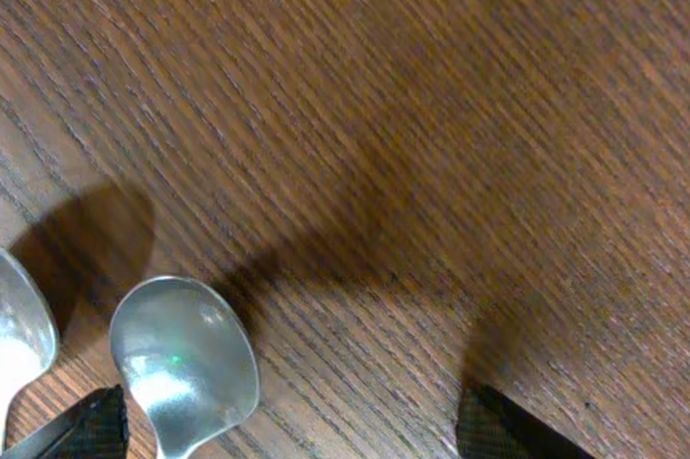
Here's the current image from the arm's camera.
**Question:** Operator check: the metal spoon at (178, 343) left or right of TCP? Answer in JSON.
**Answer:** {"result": "left"}

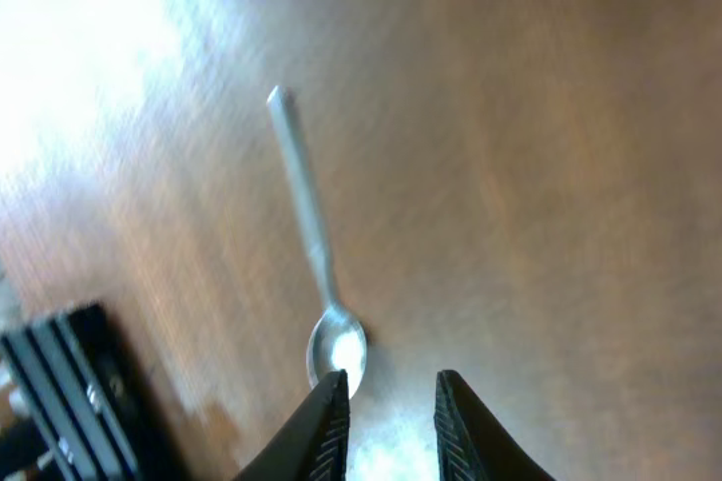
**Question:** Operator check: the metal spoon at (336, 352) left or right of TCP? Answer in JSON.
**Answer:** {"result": "left"}

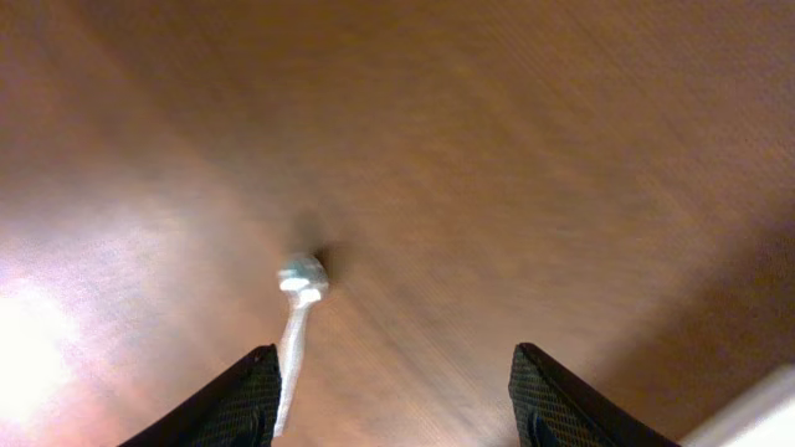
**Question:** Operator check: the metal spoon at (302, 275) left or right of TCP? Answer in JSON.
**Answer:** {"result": "left"}

